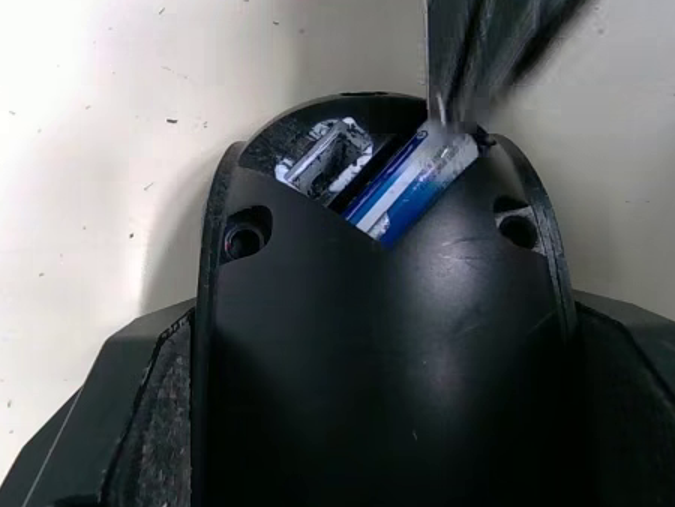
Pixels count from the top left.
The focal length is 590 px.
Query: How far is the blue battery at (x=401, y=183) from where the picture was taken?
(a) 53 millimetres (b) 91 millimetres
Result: b
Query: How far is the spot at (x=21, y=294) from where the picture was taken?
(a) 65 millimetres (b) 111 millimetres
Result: b
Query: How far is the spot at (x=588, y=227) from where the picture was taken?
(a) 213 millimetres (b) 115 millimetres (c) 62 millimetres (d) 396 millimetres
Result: b
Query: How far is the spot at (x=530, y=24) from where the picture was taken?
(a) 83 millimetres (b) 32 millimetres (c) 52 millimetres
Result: a
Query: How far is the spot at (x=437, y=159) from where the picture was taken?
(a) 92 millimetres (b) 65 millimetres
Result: a
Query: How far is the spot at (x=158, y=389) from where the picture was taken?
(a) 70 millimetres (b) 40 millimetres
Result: a
